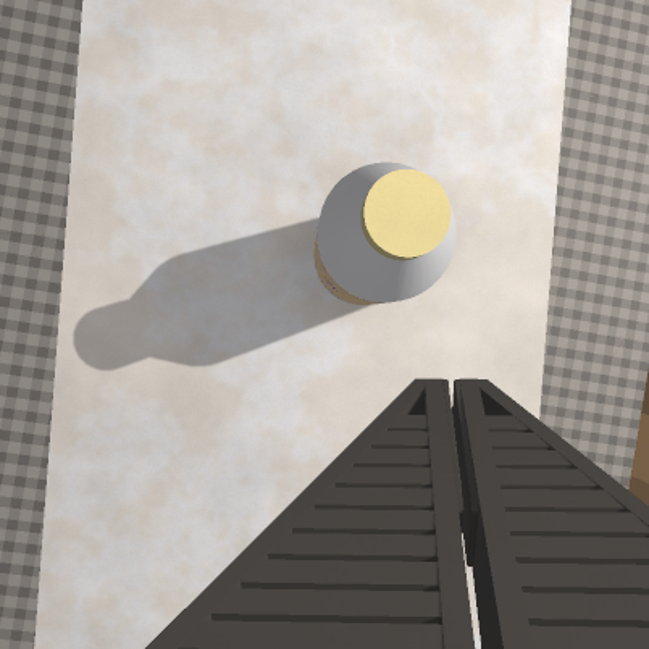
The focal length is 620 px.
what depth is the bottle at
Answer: 0.211 meters
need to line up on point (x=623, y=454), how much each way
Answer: Right 0.138 meters / down 0.205 meters
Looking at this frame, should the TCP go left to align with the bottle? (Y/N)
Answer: Y
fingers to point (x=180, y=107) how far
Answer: 0.312 meters
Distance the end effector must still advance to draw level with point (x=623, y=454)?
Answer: 0.212 meters
